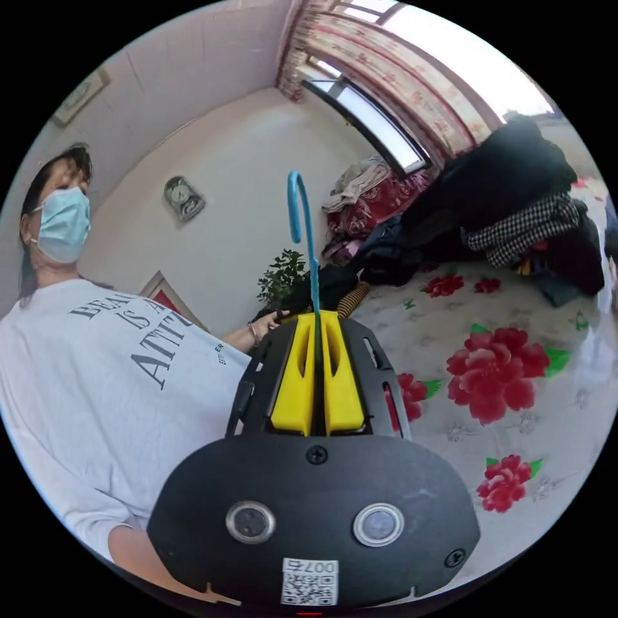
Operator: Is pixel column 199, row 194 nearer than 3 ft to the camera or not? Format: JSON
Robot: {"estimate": false}
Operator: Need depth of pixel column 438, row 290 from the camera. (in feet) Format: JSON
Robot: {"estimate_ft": 1.9}
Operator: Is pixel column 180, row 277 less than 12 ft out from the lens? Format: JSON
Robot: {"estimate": true}
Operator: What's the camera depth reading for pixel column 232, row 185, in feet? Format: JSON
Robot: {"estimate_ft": 5.0}
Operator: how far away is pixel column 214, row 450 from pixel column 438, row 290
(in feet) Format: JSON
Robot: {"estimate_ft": 2.5}
